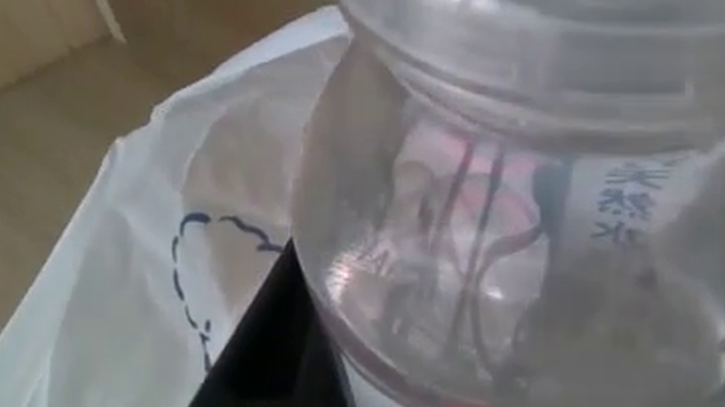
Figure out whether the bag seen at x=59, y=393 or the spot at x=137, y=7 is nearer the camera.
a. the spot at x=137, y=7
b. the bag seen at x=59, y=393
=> b
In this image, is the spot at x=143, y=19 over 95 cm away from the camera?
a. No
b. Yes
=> a
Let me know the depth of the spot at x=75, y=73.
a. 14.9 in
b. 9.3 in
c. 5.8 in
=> a
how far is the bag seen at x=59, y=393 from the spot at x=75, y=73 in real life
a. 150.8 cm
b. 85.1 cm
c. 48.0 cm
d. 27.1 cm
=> d
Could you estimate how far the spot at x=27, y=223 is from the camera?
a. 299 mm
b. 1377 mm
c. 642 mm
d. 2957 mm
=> a
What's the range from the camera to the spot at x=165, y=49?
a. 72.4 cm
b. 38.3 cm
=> b
